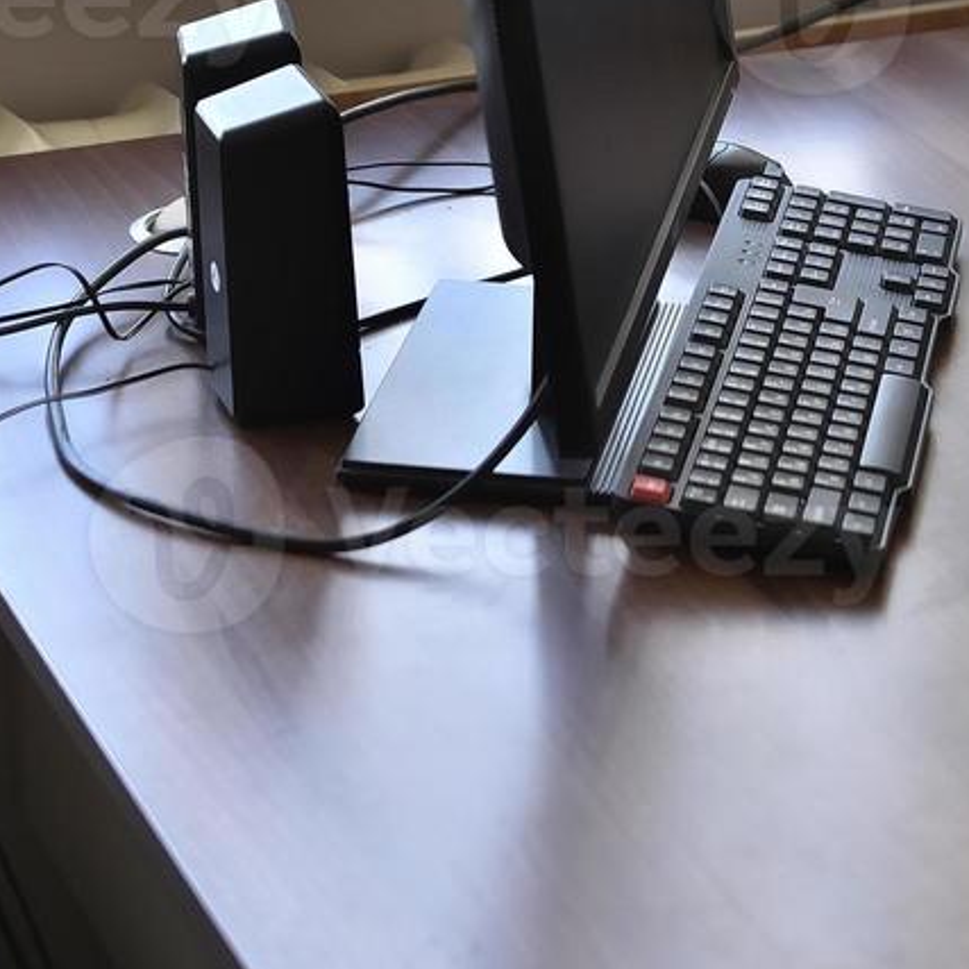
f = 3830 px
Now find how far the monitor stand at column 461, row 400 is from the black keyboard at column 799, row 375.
0.40 m.

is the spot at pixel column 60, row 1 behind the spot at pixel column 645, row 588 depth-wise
Yes.

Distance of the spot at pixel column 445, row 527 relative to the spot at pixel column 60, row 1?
1.58 m.

